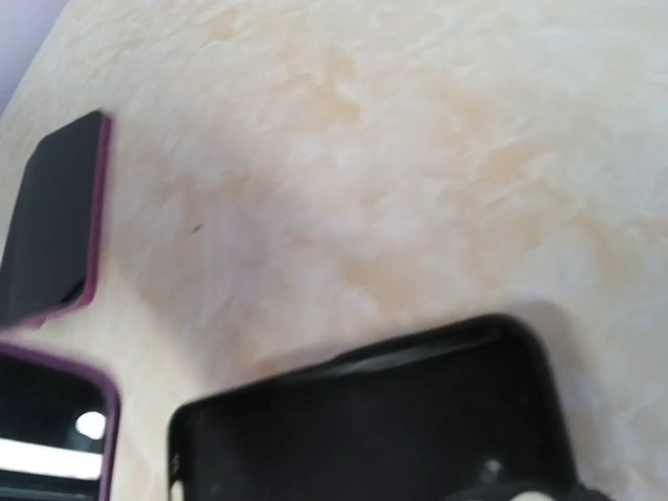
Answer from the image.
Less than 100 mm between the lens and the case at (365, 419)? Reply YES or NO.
NO.
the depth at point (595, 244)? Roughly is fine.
Roughly 148 mm.
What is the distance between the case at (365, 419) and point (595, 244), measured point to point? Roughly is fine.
Roughly 90 mm.
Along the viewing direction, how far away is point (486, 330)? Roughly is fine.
Roughly 155 mm.
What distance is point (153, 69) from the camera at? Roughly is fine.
Roughly 333 mm.
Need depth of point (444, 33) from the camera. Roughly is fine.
Roughly 204 mm.
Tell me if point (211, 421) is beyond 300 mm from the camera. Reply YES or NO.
NO.
